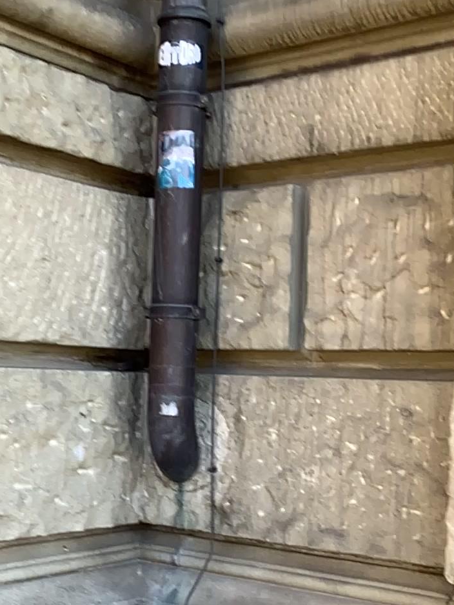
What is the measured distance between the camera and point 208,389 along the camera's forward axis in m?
2.83

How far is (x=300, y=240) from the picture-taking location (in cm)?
269

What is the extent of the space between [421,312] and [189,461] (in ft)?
2.71

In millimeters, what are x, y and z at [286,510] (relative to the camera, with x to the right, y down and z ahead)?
(155, 546, 2653)

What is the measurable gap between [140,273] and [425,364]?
3.08 feet

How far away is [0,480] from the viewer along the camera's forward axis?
253 cm

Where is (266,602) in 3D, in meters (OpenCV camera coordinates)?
(0.10, 0.79, 2.65)

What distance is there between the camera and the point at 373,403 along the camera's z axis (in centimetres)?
252

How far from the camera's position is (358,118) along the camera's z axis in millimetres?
2620

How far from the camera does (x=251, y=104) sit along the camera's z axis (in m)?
2.83

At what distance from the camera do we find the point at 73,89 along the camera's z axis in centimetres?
280

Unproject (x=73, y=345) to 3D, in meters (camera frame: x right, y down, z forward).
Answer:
(-0.41, 0.12, 2.76)

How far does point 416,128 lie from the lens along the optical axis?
8.27ft

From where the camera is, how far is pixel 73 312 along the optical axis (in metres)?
2.76
